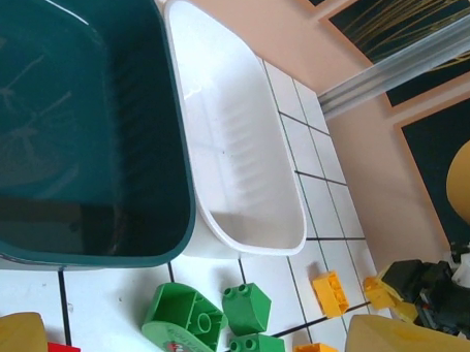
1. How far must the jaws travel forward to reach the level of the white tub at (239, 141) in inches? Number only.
14.4
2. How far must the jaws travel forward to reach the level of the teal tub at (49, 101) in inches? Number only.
8.9
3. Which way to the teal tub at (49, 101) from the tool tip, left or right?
left
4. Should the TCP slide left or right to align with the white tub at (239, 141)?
right
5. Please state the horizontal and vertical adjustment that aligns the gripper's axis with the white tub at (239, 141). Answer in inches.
right by 2.0 and down by 3.5
